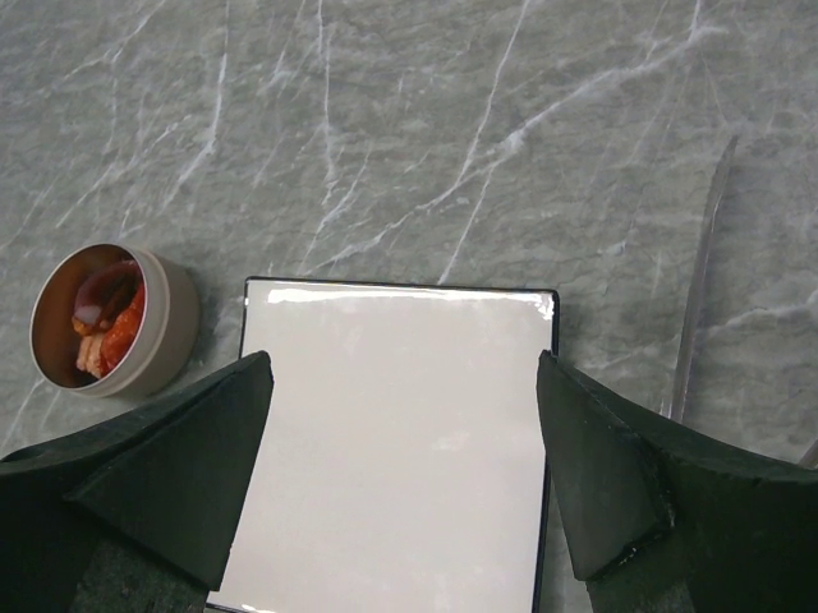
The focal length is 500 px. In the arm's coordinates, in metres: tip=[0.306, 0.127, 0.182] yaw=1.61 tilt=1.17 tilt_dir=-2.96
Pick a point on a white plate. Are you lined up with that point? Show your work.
White plate: pixel (393, 501)
Going straight down, the gripper lands at: (498, 404)
Offset right in the image: about -0.066 m
Offset up in the image: about -0.055 m
Image right, in the arm's axes = (cos(yaw), sin(yaw)) = (cos(1.61), sin(1.61)) = (-0.039, 0.999)
Image up, in the arm's axes = (-sin(yaw), cos(yaw)) = (-0.999, -0.039)
Move = offset right * image right + offset up * image up = -0.066 * (-0.039, 0.999) + (-0.055) * (-0.999, -0.039) = (0.058, -0.064) m
New position = tip + move = (0.306, 0.127) + (0.058, -0.064) = (0.364, 0.063) m
Length of the move = sqrt(0.058^2 + (-0.064)^2) = 0.086 m
Lined up (within 0.02 m)? 0.086 >= 0.02, so no
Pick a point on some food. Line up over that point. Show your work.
Food: pixel (109, 305)
Going straight down, the gripper lands at: (498, 404)
Offset right in the image: about -0.265 m
Offset up in the image: about 0.069 m
Image right, in the arm's axes = (cos(yaw), sin(yaw)) = (cos(1.61), sin(1.61)) = (-0.039, 0.999)
Image up, in the arm's axes = (-sin(yaw), cos(yaw)) = (-0.999, -0.039)
Move = offset right * image right + offset up * image up = -0.265 * (-0.039, 0.999) + 0.069 * (-0.999, -0.039) = (-0.059, -0.267) m
New position = tip + move = (0.306, 0.127) + (-0.059, -0.267) = (0.247, -0.140) m
Length of the move = sqrt((-0.059)^2 + (-0.267)^2) = 0.273 m
Lined up before moving (within 0.02 m)? 0.273 >= 0.02, so no
